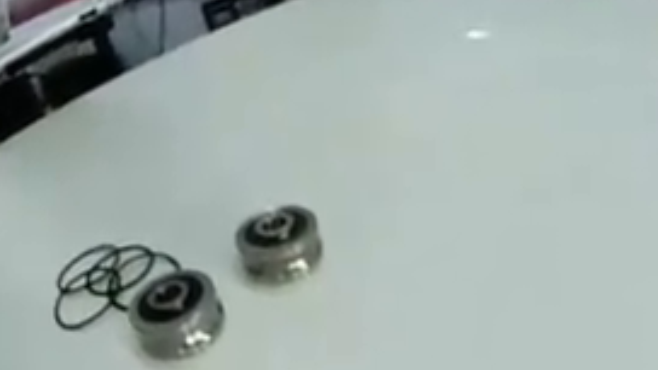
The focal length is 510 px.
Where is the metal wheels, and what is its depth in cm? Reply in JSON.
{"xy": [279, 245], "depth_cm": 23.9}
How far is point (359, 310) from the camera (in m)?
0.215
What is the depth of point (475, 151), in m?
0.297
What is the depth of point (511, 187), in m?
0.257
